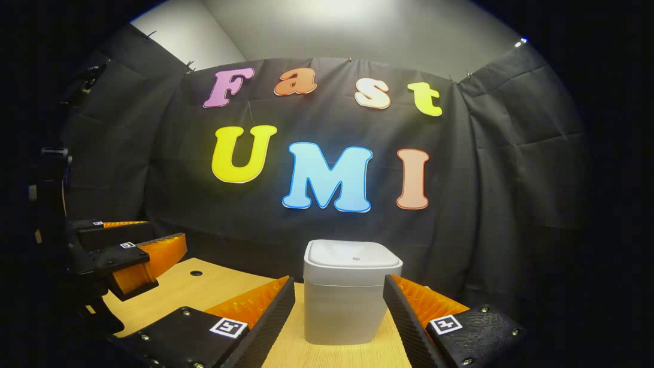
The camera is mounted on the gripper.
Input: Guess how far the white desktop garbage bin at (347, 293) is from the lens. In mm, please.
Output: 299 millimeters
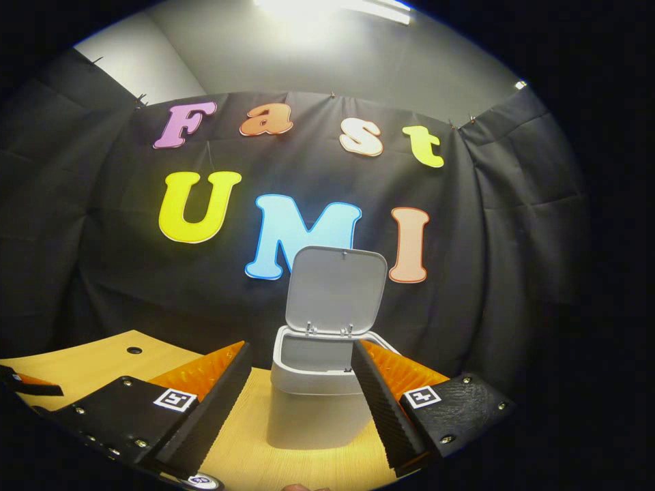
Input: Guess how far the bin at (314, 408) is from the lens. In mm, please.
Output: 229 millimeters
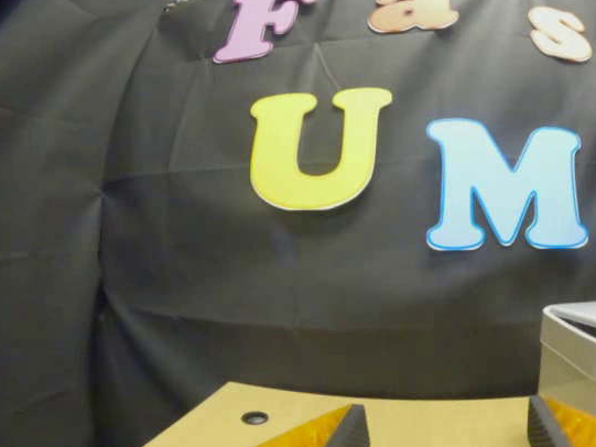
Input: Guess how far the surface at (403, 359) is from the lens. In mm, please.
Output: 706 millimeters
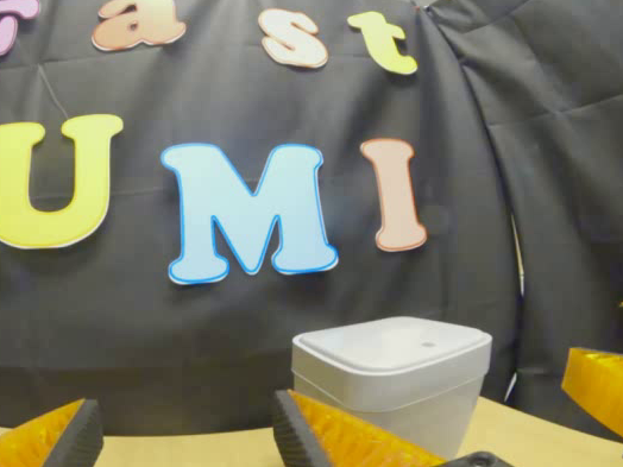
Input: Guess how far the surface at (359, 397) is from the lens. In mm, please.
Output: 372 millimeters
